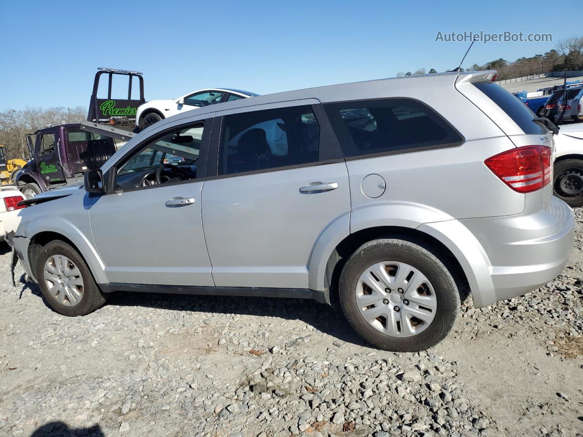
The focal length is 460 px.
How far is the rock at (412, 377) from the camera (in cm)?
300.8
